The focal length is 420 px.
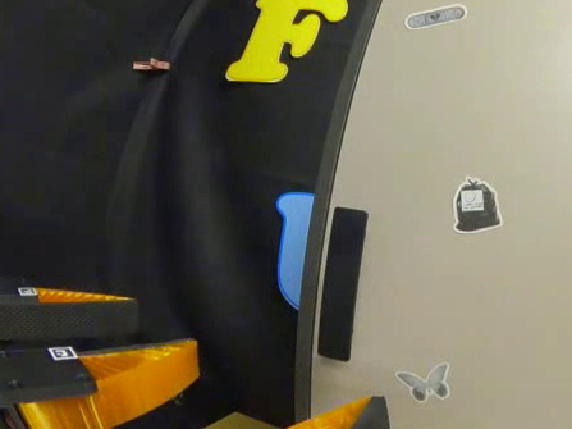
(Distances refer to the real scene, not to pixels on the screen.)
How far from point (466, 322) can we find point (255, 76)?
3.068ft

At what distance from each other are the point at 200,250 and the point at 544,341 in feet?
2.975

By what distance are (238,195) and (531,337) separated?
0.841 meters

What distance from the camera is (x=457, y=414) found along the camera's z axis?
0.283 metres

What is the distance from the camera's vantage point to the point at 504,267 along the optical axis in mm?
274

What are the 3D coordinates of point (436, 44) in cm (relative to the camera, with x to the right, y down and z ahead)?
(12.2, -17.6, 32.5)

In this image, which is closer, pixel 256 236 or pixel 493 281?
pixel 493 281

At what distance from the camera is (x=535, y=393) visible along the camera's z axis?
251 millimetres

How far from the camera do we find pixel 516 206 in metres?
0.274

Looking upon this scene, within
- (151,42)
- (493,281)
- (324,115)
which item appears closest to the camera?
(493,281)

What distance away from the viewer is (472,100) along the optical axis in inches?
11.86

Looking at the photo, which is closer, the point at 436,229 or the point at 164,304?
the point at 436,229

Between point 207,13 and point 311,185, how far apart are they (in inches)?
28.99

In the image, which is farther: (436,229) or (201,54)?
(201,54)

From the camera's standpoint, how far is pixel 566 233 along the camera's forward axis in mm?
251

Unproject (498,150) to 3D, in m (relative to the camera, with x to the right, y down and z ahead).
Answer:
(0.163, -0.059, 0.285)

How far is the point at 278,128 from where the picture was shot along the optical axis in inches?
39.07

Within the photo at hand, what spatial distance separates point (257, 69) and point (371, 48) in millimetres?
742

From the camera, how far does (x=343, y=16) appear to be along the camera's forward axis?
3.118 ft

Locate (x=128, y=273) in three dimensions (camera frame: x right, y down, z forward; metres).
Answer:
(-0.466, 0.175, 1.106)

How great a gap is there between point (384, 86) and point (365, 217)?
0.440 feet

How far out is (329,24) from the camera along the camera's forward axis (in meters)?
0.966

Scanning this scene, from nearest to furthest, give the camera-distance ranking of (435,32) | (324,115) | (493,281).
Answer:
(493,281)
(435,32)
(324,115)
